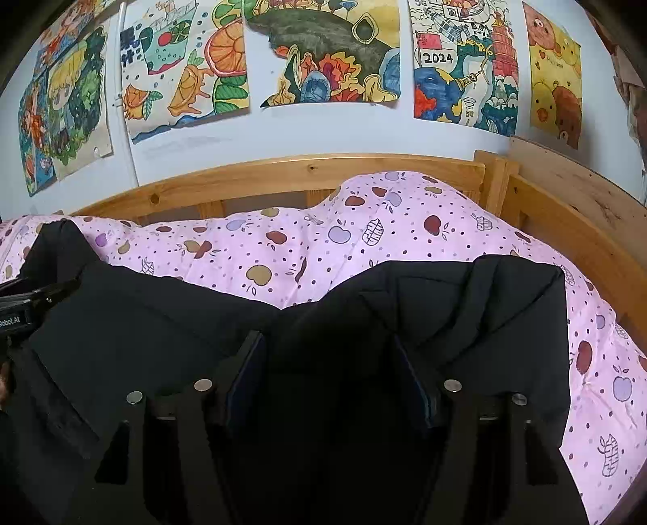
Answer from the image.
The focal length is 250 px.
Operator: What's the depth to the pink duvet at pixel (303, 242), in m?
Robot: 0.189 m
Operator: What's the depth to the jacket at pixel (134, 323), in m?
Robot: 0.126 m
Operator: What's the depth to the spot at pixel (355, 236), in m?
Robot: 0.176 m
